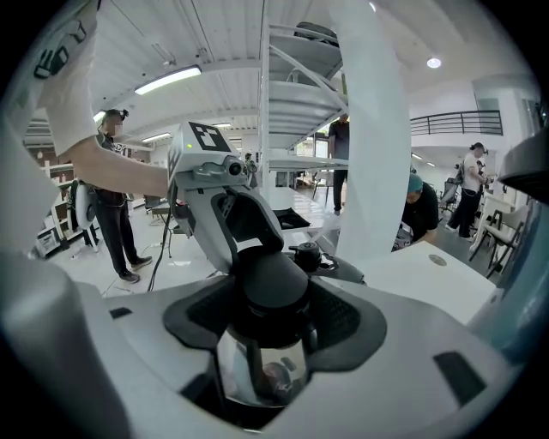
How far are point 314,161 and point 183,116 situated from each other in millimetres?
4599

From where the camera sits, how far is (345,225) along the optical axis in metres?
0.66

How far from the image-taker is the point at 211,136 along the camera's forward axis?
0.15m

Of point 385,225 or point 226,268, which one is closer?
point 226,268

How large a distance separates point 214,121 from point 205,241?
4788mm

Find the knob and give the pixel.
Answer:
(306, 255)

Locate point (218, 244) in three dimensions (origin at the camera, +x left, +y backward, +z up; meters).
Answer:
(0.048, -0.106, -0.025)

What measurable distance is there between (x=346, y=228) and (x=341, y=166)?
392 millimetres

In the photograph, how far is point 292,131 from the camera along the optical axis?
4.450ft

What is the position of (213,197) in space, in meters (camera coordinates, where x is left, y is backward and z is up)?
(0.068, -0.137, 0.021)

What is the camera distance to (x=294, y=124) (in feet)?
3.74

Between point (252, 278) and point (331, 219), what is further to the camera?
point (331, 219)

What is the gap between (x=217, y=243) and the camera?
107 millimetres

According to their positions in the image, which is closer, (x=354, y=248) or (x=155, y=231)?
(x=354, y=248)

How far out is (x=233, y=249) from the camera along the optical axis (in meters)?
0.11

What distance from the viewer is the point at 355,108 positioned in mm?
461

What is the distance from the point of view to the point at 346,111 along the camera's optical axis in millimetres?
558

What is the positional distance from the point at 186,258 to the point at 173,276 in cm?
31.6
